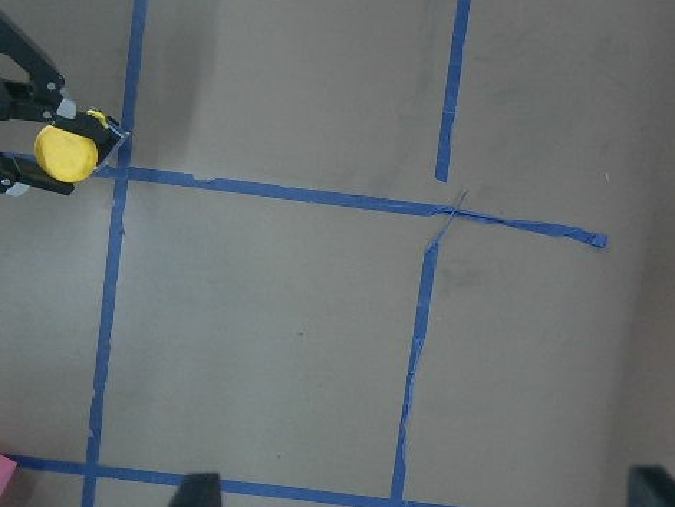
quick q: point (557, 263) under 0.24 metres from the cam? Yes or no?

No.

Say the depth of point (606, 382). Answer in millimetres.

I'd estimate 517 millimetres.

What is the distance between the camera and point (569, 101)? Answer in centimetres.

Roughly 49.8 centimetres.

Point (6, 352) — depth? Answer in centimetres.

About 53.1 centimetres from the camera.

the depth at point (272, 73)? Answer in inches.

Approximately 19.8 inches.

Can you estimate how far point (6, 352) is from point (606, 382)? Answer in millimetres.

My estimate is 470 millimetres.

